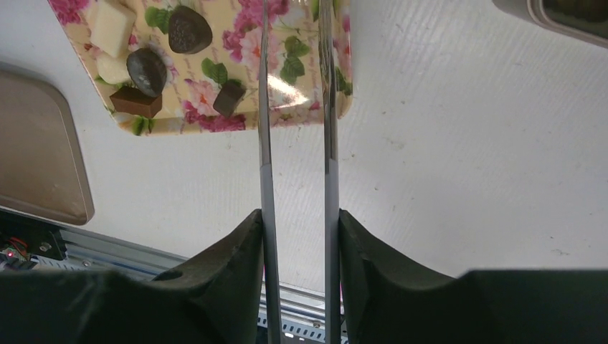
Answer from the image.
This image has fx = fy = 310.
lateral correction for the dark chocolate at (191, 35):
left
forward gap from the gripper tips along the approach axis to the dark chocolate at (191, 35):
5.2 in
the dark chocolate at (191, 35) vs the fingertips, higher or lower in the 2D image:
higher
